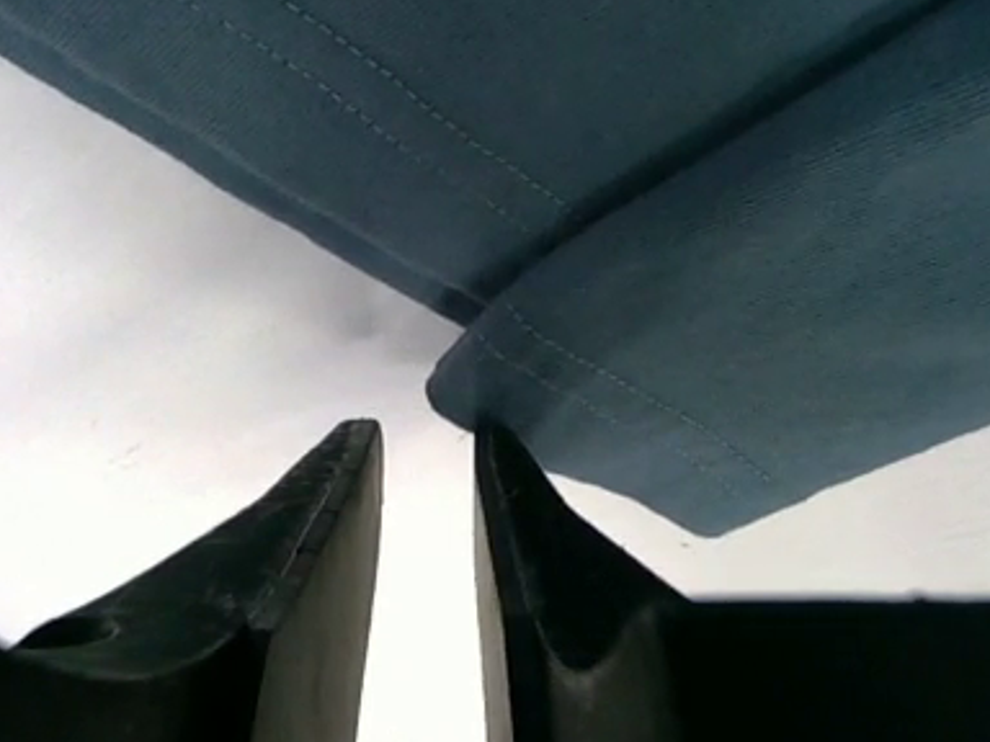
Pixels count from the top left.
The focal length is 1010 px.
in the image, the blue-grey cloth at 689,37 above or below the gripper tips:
above
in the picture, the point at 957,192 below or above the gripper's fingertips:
above
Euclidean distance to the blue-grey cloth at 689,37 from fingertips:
2.8 inches
